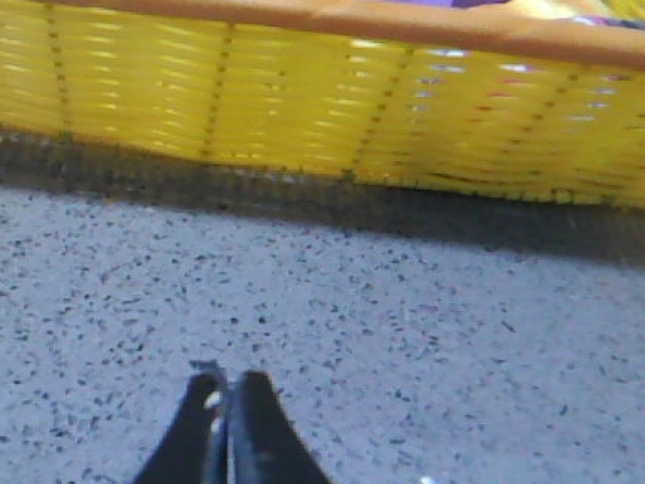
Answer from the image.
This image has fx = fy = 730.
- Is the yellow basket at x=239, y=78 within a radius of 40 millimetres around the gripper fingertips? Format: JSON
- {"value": false}
